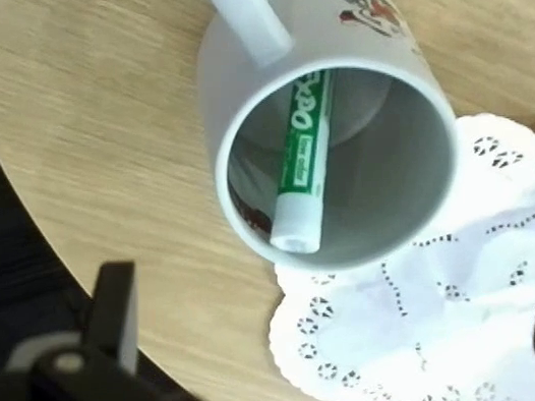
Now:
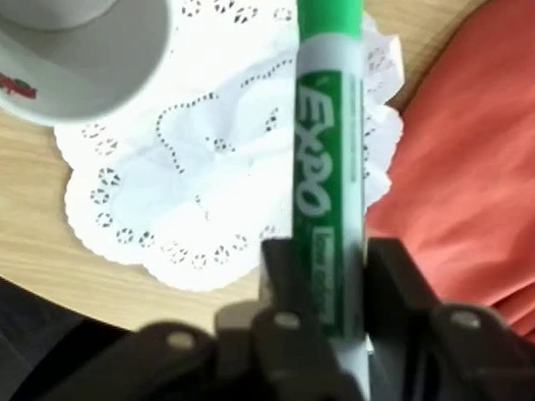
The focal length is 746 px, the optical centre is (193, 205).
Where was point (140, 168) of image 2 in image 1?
[357, 303]
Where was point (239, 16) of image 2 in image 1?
[499, 160]
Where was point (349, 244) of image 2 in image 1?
moved
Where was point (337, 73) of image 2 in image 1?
moved
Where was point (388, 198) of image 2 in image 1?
out of view
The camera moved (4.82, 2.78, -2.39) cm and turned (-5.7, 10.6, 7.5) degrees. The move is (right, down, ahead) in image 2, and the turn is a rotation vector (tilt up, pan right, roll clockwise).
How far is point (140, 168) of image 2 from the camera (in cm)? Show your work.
Same point in image 1: (357, 303)
Lens distortion: small
Without the rotation = (357, 303) rotated by (5.7, -10.6, -7.5) degrees = (222, 214)
Shift in x = 222 − 140 = 82 px
Pixels from centre = 222 − 193 = 29 px
Depth = (focal length × move right − pixels from centre × move ahead) / shift = (746 × 4.82 − 29 × (-2.39)) / 82 = (3595.72 − (-69.31)) / 82 = 3665.03 / 82 = 44.7 cm
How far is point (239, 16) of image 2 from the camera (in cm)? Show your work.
Same point in image 1: (499, 160)
Lens distortion: small
Without the rotation = (499, 160) rotated by (5.7, -10.6, -7.5) degrees = (338, 60)
Shift in x = 338 − 239 = 99 px
Pixels from centre = 338 − 193 = 145 px
Depth = (focal length × move right − pixels from centre × move ahead) / shift = (746 × 4.82 − 145 × (-2.39)) / 99 = (3595.72 − (-346.55)) / 99 = 3942.27 / 99 = 39.8 cm
